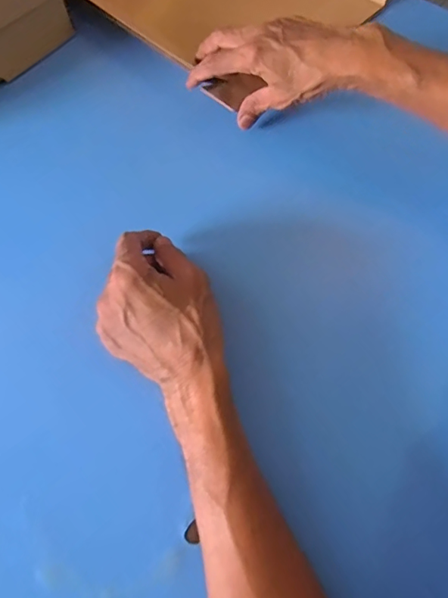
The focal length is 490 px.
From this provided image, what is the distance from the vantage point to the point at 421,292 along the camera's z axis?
17.41 inches

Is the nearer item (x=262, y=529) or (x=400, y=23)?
(x=262, y=529)

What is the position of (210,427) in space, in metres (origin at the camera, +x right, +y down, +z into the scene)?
(-0.008, 0.080, 0.321)

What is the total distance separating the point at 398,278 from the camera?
1.468 feet

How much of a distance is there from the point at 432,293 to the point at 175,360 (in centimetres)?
24.8

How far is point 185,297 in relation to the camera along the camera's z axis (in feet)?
1.138

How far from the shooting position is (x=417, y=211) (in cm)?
44.4

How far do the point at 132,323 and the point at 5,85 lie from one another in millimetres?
355

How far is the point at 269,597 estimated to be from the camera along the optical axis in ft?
0.932

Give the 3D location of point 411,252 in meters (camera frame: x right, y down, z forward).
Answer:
(0.174, -0.044, 0.445)

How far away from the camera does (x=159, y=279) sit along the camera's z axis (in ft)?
1.138

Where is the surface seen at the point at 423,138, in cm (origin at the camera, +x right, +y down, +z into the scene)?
(18.7, -15.0, 43.7)

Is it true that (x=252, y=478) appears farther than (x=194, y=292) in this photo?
No

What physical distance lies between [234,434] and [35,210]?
335mm

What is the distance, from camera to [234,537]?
297 millimetres

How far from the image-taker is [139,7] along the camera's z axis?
580mm

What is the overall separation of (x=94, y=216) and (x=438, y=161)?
350 millimetres

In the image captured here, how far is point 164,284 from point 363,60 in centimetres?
24.2

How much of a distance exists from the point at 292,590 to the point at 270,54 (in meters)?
0.389

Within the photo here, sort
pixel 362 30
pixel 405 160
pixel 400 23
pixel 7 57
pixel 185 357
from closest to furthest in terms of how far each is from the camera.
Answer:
pixel 185 357 → pixel 362 30 → pixel 405 160 → pixel 7 57 → pixel 400 23

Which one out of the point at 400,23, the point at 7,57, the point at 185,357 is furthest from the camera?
the point at 400,23

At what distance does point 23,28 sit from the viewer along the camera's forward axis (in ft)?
1.628

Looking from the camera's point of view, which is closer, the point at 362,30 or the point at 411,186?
the point at 362,30
